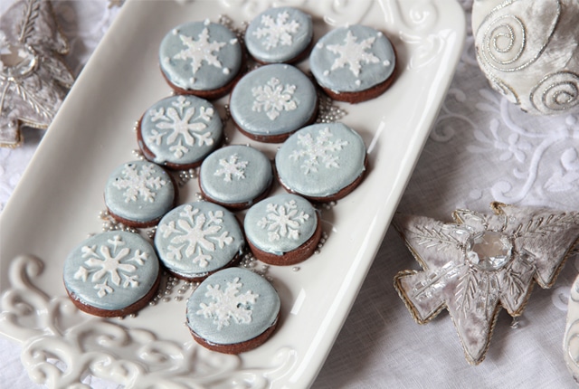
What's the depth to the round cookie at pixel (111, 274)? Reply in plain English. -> Close to 21.3 inches.
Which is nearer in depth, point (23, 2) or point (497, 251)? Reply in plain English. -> point (497, 251)
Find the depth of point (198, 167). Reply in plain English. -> Its depth is about 23.2 inches.
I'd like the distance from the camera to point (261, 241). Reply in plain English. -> I'd estimate 21.5 inches.
